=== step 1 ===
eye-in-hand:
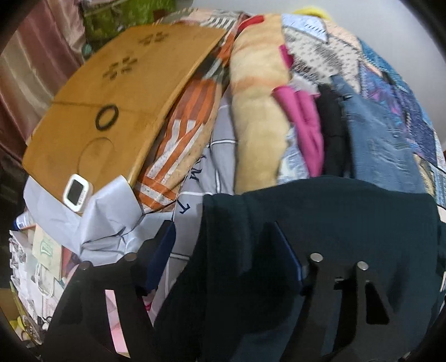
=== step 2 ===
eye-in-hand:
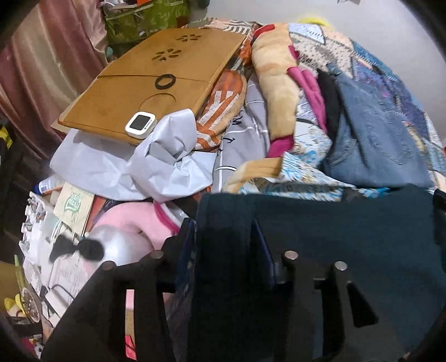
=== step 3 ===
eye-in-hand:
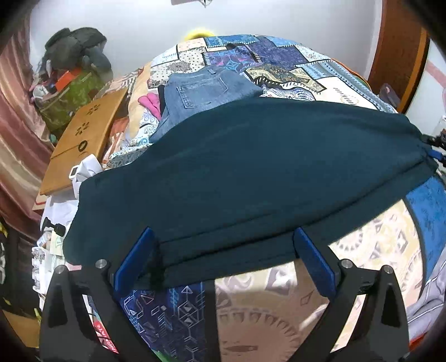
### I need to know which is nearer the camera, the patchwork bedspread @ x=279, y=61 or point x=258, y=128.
Point x=258, y=128

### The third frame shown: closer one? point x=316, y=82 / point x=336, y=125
Point x=336, y=125

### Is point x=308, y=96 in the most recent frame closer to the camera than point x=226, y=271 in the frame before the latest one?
No

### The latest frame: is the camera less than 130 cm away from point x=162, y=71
Yes

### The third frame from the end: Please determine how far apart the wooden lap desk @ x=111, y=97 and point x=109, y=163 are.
12.3 cm

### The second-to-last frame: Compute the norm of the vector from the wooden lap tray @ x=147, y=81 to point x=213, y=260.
34.1 cm

